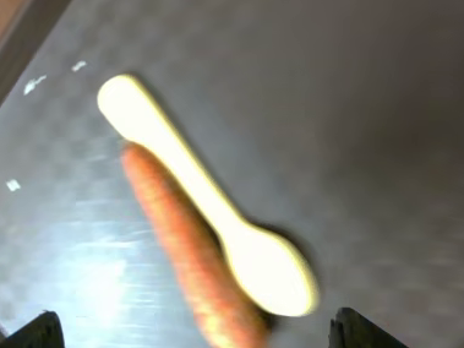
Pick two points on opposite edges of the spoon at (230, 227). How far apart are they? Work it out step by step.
Actual size ≈ 16.7 cm
Endpoints: (100, 89), (310, 312)
Apparent size = √((310 − 100)² + (312 − 89)²) = 306 px
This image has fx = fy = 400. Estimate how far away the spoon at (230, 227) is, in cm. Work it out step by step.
Distance = focal length × actual size ÷ apparent size = 400 × 16.7 ÷ 306 = 21.8 cm
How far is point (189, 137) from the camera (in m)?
0.214
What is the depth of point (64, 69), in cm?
22.6
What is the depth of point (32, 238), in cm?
24.6
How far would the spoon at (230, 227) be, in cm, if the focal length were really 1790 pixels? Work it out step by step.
Distance = focal length × actual size ÷ apparent size = 1790 × 16.7 ÷ 306 = 97.7 cm
